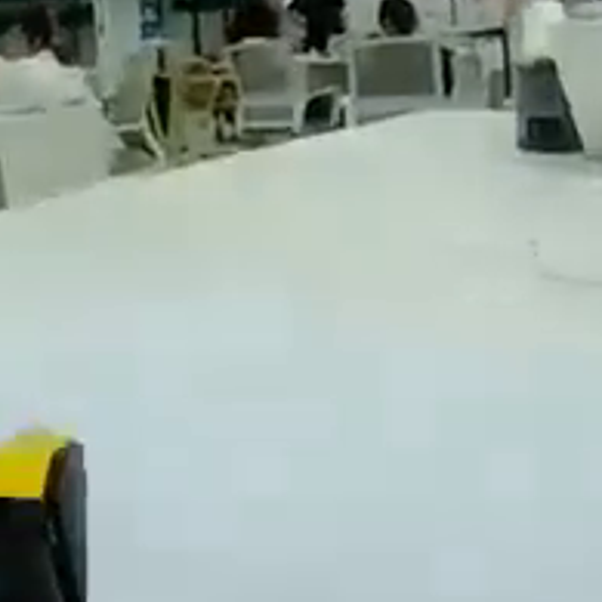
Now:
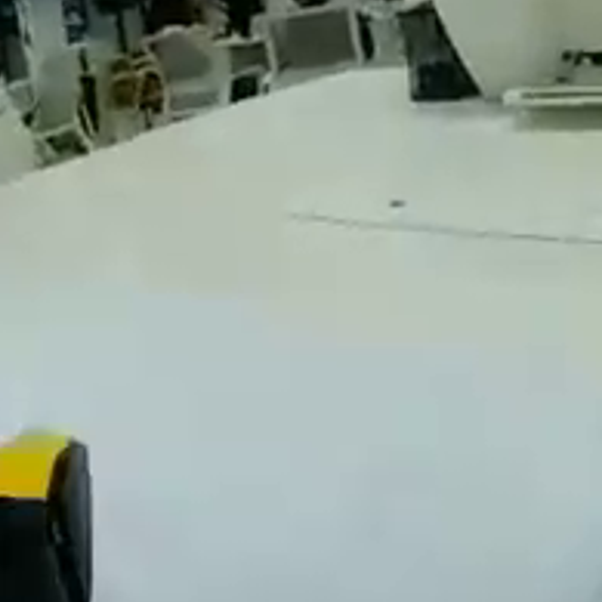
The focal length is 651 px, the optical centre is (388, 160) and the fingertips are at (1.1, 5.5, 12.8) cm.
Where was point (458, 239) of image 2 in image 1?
[553, 287]
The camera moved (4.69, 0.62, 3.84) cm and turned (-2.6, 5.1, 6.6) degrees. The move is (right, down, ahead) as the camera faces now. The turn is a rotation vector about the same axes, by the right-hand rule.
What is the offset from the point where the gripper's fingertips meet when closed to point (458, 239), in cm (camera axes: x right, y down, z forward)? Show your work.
Same point in image 1: (553, 287)
Lens distortion: too large to triangulate
Depth by eye ≈ 30.3 cm
Right of the camera = (x − centre x) × depth ÷ focal length = (458 − 388) × 30.3 ÷ 651 = 3.3 cm
Down from the camera = (y − centre y) × depth ÷ focal length = (239 − 160) × 30.3 ÷ 651 = 3.7 cm
Offset = (right, down, depth) − fingertips = (3.3, 3.7, 30.3) − (1.1, 5.5, 12.8) = (2.2, -1.8, 17.5) cm
Between the fingers? no
